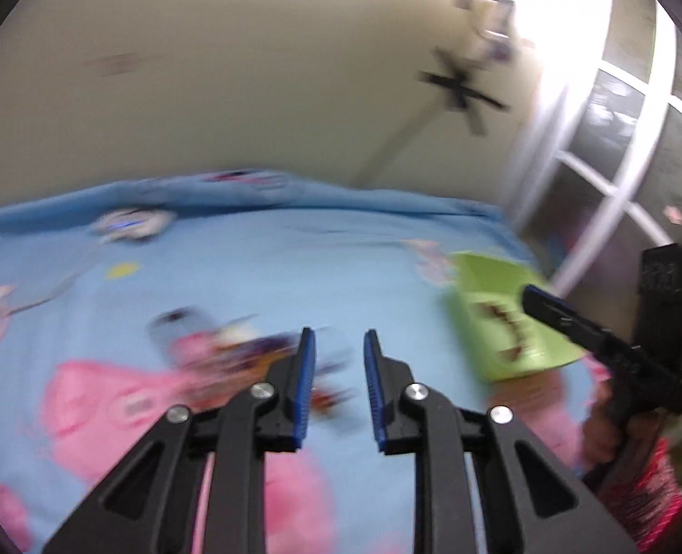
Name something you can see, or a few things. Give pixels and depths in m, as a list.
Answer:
- blue cartoon-print sheet [289,267]: 0.309 m
- tray [484,267]: 0.340 m

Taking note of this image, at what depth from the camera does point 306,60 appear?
27.0cm

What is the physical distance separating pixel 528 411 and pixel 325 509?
0.790 feet

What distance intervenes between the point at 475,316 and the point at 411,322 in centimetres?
7.3

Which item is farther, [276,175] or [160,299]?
[276,175]

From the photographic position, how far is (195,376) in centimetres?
19.1

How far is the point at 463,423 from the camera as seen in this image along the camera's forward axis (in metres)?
0.07

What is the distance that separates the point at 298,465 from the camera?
6.50 inches

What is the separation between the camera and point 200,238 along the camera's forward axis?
11.95 inches

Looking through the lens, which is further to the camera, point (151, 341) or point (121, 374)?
point (151, 341)

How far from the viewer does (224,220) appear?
33.4 centimetres

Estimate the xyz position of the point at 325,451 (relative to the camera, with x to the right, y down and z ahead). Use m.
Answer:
(-0.011, 0.129, 0.178)

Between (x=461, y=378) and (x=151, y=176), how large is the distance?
17.65 inches

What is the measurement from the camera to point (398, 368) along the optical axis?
89 millimetres

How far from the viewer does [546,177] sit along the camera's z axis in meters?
0.50

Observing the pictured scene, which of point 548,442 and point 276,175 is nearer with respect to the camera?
point 548,442

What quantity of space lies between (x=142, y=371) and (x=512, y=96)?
0.71 metres

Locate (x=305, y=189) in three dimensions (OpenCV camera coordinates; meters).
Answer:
(-0.049, -0.121, 0.370)
